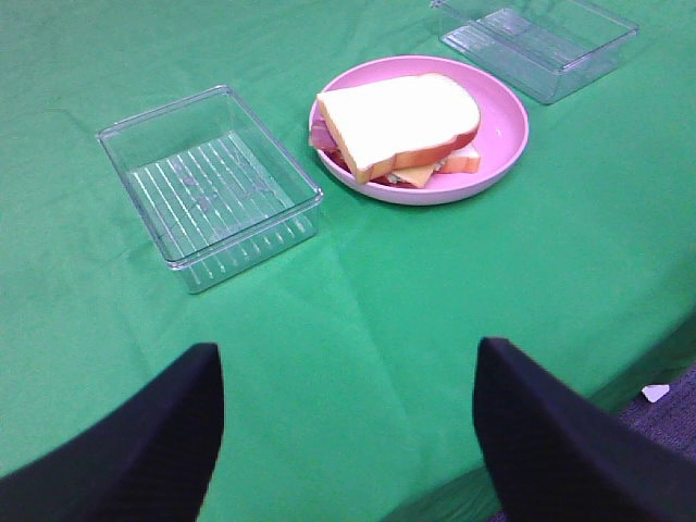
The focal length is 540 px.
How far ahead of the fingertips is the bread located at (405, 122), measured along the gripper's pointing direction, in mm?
391
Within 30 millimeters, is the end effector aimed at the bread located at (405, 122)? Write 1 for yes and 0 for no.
0
